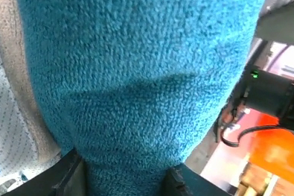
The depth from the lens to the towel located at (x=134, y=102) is 3.7 inches.
